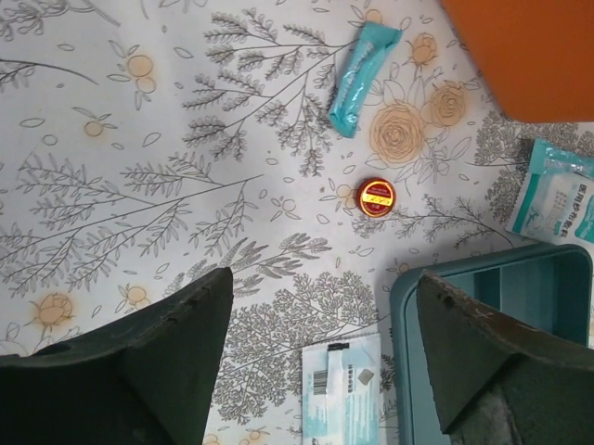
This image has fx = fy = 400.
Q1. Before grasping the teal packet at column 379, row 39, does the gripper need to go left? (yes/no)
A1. no

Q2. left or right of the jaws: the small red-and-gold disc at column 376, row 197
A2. right

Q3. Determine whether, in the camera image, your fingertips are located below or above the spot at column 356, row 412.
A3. above

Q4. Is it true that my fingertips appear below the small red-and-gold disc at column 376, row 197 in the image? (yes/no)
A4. yes

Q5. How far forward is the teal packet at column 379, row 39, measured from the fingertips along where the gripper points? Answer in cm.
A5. 16.0 cm

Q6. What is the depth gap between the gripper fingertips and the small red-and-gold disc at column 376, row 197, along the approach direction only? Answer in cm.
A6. 10.0 cm

